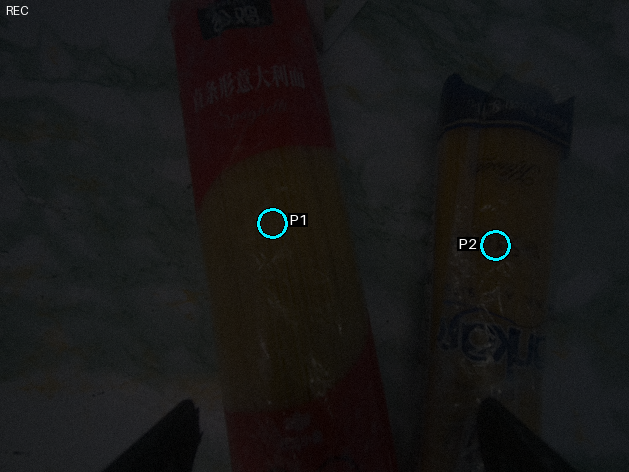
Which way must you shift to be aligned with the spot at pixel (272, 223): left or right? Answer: The side of the gripper that the spot at pixel (272, 223) is on is the left.
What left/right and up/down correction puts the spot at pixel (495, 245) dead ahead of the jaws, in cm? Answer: Lining the jaws up with the spot at pixel (495, 245) requires a translation of 7.8cm to the right and 2.7cm up.
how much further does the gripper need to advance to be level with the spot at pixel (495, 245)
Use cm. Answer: Moving straight along its axis, the tool tip reaches the level of the spot at pixel (495, 245) after 6.3cm.
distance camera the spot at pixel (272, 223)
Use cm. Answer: From the viewpoint of this photo, the spot at pixel (272, 223) is 13.7cm away.
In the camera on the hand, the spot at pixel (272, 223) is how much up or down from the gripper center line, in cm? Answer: In the tool frame, the up-or-down offset from the tool line to the spot at pixel (272, 223) is 3.6cm up.
